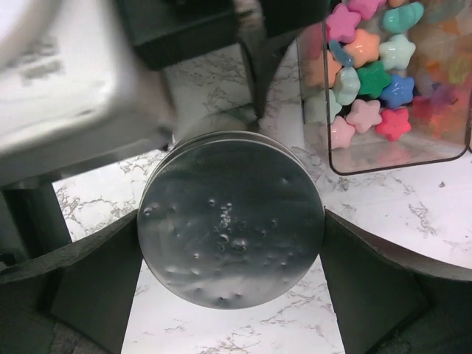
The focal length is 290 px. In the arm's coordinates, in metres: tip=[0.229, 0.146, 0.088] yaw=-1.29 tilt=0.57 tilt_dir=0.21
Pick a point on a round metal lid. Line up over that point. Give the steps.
Round metal lid: pixel (231, 213)
Spot straight below the gripper: (230, 218)
Error right in the picture ≈ -0.001 m
Error up in the picture ≈ 0.013 m
Picture right, in the arm's axes = (cos(yaw), sin(yaw)) = (cos(-1.29), sin(-1.29)) = (0.277, -0.961)
Picture up, in the arm's axes = (-sin(yaw), cos(yaw)) = (0.961, 0.277)
Move = error right * picture right + error up * picture up = -0.001 * (0.277, -0.961) + 0.013 * (0.961, 0.277) = (0.012, 0.005) m
Goal = tip + move = (0.229, 0.146) + (0.012, 0.005) = (0.241, 0.151) m
Distance to move = sqrt(0.012^2 + 0.005^2) = 0.013 m
Already lined up (within 0.02 m)? 0.013 < 0.02, so yes
